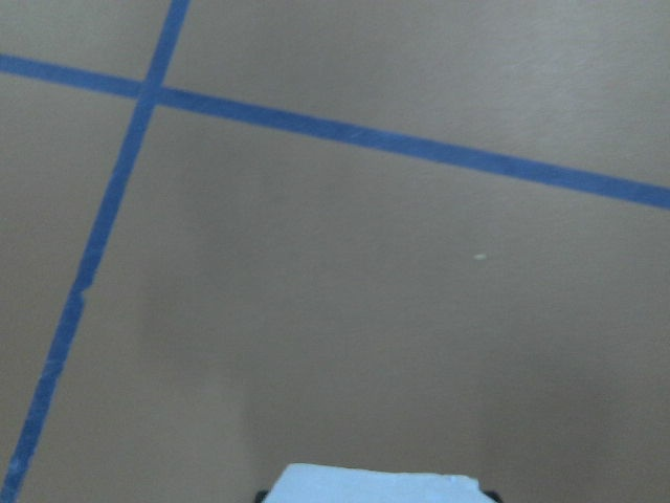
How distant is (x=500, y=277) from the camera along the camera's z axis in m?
0.235

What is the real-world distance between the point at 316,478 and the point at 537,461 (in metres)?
0.133

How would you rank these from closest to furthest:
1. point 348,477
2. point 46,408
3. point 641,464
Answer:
point 348,477
point 641,464
point 46,408

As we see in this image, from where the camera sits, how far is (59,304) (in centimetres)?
24.7

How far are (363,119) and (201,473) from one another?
19.2 cm

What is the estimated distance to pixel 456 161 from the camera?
0.246 meters

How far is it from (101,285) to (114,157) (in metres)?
0.068

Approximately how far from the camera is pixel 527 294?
23.3 cm

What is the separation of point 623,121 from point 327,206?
15.5 cm

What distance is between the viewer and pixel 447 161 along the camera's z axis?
9.68 inches

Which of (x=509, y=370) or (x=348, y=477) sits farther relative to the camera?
(x=509, y=370)

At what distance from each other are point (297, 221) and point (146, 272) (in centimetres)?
8.2

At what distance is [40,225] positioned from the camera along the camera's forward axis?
25.3 cm

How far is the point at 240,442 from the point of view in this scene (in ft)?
0.758

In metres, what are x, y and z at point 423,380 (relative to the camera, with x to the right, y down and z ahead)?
(0.042, 0.062, 0.230)

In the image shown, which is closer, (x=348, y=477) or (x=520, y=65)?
(x=348, y=477)

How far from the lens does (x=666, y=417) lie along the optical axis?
0.719 ft

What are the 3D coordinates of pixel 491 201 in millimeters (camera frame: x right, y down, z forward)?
(78, -24, 241)

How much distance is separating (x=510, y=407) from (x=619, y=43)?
193 mm

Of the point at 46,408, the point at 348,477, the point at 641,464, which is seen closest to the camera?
the point at 348,477

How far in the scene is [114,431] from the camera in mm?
235

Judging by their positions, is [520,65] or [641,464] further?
[520,65]

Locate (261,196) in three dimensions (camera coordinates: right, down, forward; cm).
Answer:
(-3.8, -2.7, 24.9)
